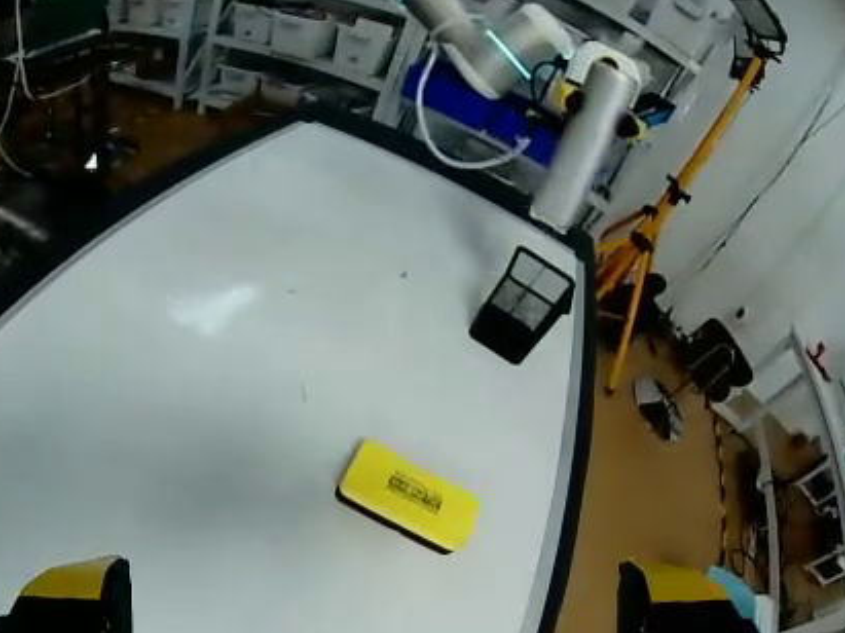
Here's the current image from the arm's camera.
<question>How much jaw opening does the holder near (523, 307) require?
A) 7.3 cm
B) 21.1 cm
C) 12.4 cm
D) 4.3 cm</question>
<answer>A) 7.3 cm</answer>
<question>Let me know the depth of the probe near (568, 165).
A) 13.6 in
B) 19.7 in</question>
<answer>A) 13.6 in</answer>
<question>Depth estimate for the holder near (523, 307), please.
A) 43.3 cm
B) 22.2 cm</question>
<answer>A) 43.3 cm</answer>
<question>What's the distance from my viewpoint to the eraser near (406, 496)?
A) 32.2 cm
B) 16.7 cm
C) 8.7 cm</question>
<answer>A) 32.2 cm</answer>
